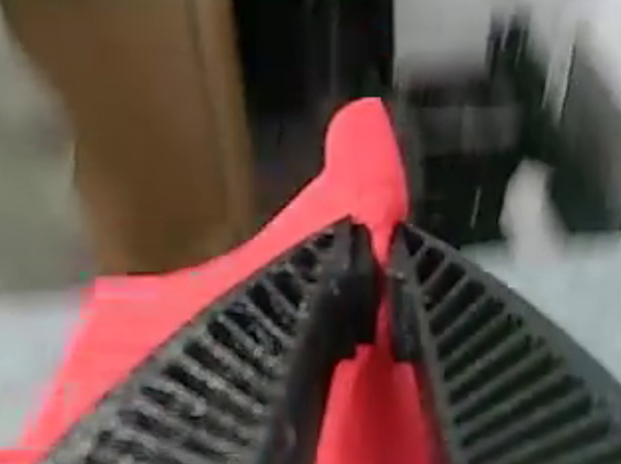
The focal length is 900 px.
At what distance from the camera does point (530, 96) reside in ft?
4.777

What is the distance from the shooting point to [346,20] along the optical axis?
155.2 cm

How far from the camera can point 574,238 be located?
1319mm

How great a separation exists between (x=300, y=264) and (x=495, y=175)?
1351mm

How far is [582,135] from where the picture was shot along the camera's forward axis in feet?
4.206

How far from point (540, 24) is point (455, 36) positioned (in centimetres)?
21.2

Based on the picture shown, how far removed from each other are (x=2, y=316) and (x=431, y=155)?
0.978m

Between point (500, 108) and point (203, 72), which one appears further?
point (500, 108)

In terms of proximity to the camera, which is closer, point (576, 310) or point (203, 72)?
point (576, 310)

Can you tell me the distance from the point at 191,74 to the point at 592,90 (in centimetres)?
54.8

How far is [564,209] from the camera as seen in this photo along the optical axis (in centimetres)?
135.8

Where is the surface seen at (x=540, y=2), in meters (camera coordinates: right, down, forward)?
(0.350, -0.349, 1.324)

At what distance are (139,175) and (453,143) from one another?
523 mm

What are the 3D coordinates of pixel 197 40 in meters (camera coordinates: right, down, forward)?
(-0.144, -0.244, 1.147)

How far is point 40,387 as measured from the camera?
1.885 feet

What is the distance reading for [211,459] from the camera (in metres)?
0.095

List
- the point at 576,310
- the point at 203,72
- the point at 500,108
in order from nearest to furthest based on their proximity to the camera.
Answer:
the point at 576,310 < the point at 203,72 < the point at 500,108

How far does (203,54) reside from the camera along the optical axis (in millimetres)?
1160

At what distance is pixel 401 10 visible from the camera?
5.623 ft

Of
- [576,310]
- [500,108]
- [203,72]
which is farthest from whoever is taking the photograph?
[500,108]

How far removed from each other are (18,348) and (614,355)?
0.371 meters

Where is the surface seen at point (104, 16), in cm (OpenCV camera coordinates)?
(-25.7, -26.9, 113.6)
